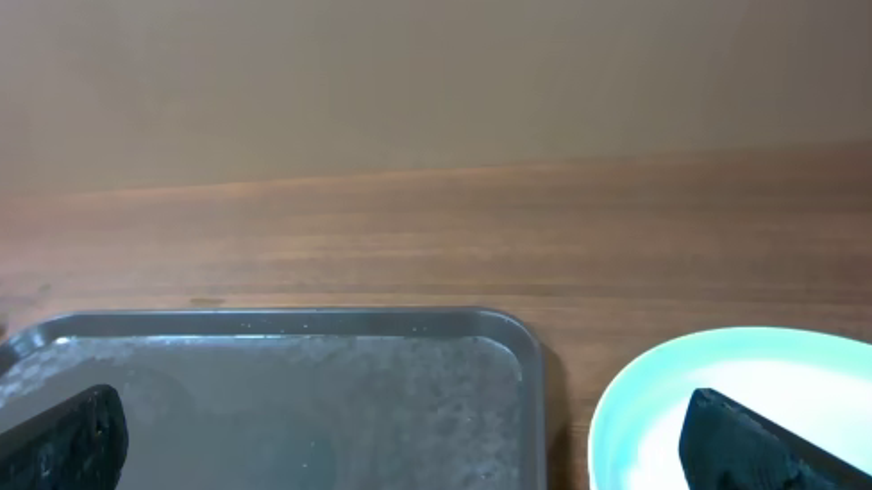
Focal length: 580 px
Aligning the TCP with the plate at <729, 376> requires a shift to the right.
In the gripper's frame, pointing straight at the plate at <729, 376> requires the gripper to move down.
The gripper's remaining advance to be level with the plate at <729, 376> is 16 cm.
